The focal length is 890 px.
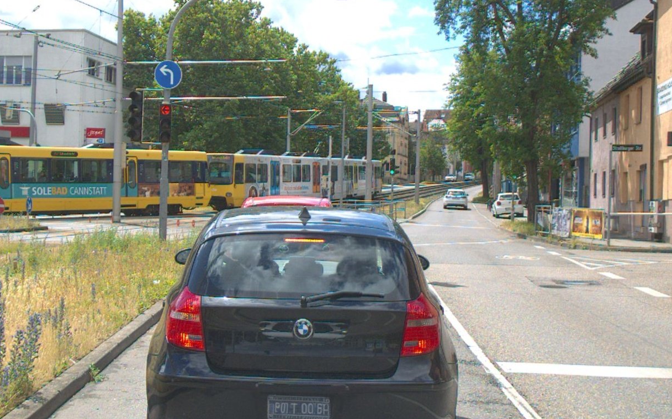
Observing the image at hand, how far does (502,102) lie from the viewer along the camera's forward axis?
127ft

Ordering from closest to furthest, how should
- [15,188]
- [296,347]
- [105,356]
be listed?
[296,347] < [105,356] < [15,188]

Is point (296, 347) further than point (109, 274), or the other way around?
point (109, 274)

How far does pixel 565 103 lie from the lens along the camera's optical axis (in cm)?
3694

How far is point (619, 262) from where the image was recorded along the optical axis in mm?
21745

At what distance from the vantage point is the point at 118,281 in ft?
39.0

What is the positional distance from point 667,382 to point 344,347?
443 centimetres

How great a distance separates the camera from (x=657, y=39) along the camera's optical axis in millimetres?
32240

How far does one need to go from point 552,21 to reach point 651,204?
8843mm

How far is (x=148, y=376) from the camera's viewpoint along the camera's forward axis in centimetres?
726

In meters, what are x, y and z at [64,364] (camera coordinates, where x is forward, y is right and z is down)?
(6.91, -2.14, 1.16)

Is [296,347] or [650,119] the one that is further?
[650,119]

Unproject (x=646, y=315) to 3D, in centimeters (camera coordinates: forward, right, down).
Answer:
(1213, 407, 133)

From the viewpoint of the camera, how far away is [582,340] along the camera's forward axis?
9975mm

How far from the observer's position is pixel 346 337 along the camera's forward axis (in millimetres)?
4392

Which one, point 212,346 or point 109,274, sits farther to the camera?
point 109,274

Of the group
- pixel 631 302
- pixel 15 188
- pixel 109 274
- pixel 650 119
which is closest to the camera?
pixel 109 274

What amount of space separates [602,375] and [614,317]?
4.10 meters

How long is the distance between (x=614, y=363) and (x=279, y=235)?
5208 millimetres

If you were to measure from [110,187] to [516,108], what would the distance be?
67.7 ft

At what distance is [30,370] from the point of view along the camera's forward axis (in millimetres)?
6083

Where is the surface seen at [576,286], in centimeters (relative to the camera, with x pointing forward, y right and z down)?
(1581, 415, 127)

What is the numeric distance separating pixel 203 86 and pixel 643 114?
146 feet
